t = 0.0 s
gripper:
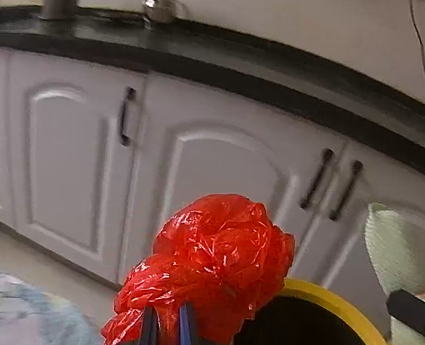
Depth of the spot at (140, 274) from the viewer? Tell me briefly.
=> It's roughly 0.13 metres from the lens.
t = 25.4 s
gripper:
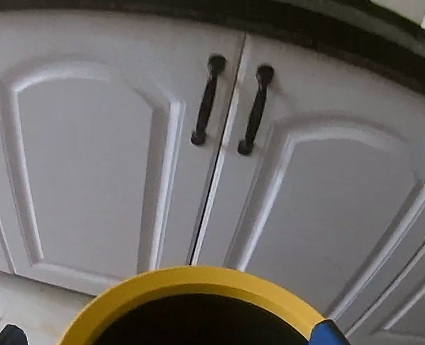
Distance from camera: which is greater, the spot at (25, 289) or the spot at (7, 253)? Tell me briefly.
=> The spot at (25, 289), I'd say.
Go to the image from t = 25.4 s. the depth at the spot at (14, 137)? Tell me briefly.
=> 0.48 metres from the camera.
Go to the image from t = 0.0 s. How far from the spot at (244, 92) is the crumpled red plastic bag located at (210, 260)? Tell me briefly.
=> The distance is about 0.50 metres.
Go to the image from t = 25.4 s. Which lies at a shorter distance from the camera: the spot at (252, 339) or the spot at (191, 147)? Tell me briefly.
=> The spot at (252, 339) is nearer.
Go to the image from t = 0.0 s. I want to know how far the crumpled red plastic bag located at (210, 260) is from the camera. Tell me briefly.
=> Maybe 0.13 metres.
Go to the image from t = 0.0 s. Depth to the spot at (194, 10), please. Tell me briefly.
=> 1.13 metres.
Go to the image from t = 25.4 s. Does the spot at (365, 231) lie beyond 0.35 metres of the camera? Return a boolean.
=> True
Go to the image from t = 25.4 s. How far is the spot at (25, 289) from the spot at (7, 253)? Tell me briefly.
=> I'd say 0.18 metres.
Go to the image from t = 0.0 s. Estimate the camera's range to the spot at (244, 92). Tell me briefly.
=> Approximately 0.60 metres.
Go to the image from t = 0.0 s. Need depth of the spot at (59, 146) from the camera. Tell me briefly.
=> Roughly 0.80 metres.
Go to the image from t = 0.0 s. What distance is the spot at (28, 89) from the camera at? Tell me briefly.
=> The spot at (28, 89) sits about 0.76 metres away.
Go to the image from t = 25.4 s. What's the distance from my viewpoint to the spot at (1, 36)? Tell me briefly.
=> 0.39 metres.
